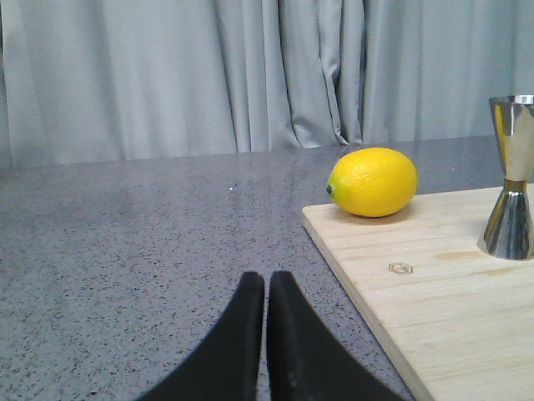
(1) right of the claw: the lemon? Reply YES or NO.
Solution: YES
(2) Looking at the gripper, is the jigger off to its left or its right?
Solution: right
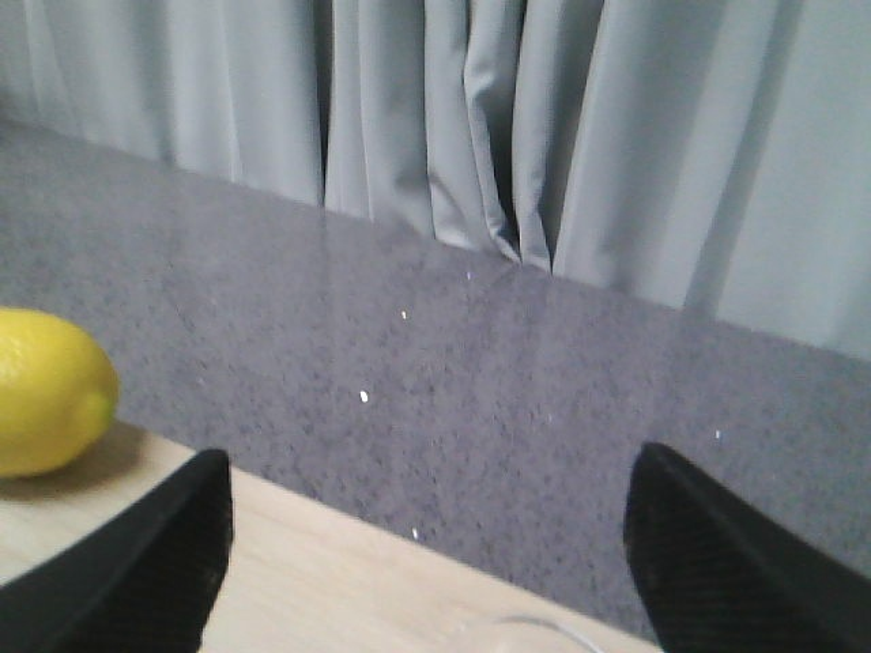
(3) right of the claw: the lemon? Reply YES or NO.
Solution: NO
